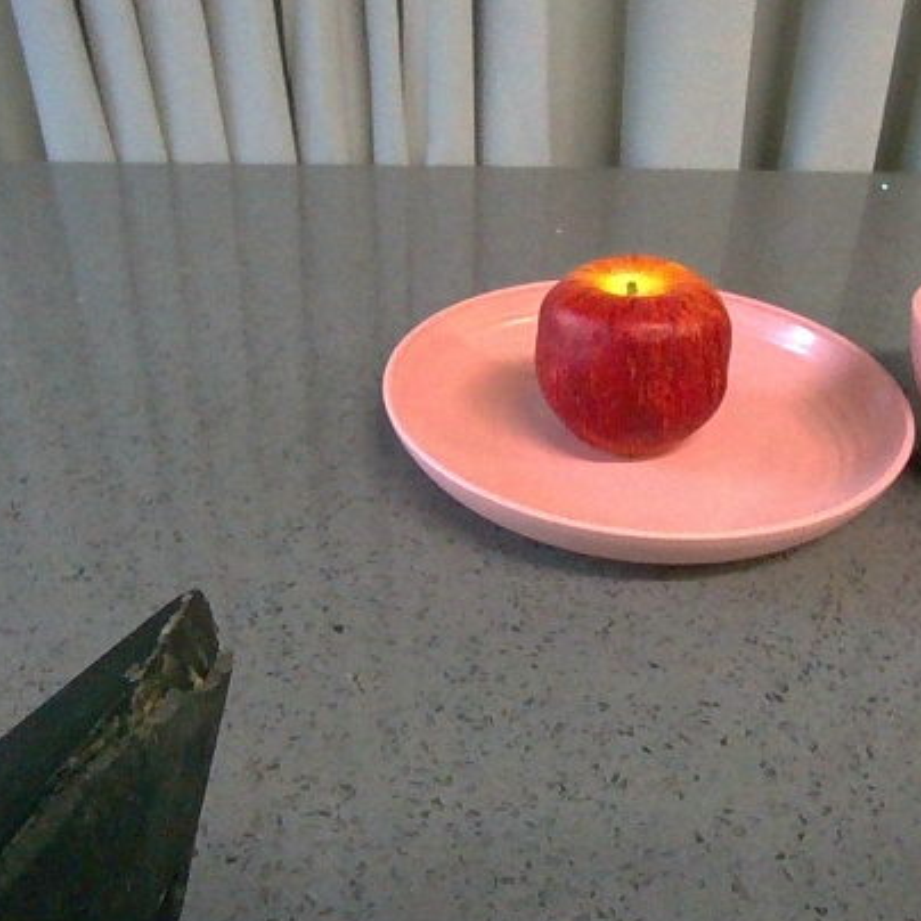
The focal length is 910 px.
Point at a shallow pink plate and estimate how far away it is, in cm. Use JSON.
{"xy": [808, 438], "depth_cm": 35.0}
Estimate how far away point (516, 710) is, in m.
0.240
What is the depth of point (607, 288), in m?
0.319
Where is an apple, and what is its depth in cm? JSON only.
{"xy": [630, 363], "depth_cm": 30.5}
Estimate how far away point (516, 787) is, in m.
0.218
